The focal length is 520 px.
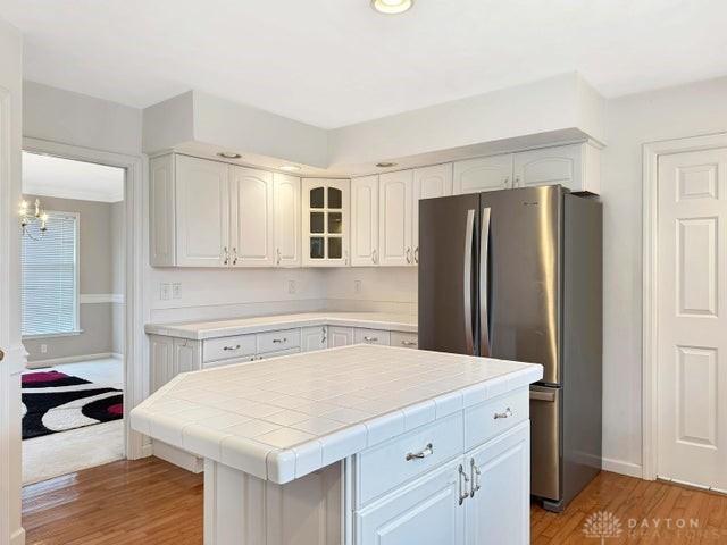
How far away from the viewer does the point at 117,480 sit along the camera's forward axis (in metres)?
3.21

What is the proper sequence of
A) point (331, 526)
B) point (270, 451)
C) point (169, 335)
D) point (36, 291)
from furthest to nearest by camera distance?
point (36, 291)
point (169, 335)
point (331, 526)
point (270, 451)

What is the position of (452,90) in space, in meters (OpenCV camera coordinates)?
(0.54, -1.11, 3.16)

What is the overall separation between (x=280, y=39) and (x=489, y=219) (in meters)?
1.46

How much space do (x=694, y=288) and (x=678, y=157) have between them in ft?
2.60

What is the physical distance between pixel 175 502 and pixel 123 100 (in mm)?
2523

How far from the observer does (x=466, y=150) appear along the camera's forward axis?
3.42 m

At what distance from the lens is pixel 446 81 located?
3.02m

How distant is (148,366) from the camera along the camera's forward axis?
3623 mm

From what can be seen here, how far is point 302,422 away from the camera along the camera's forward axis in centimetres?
121

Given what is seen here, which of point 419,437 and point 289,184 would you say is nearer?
point 419,437

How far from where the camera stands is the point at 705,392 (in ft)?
9.97

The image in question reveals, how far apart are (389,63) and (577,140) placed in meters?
1.25

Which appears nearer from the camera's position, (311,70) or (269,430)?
(269,430)

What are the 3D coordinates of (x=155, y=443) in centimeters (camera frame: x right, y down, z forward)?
(-146, 120, 364)

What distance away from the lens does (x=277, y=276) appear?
4.57m

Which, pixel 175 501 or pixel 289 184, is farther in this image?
pixel 289 184

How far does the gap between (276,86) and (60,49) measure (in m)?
1.13

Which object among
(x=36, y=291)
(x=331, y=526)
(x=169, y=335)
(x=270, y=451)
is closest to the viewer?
(x=270, y=451)

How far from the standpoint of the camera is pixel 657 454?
318 cm

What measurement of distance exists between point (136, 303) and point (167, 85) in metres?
1.46

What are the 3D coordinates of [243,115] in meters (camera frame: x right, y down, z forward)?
(-0.80, -1.06, 3.48)

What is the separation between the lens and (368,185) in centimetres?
427
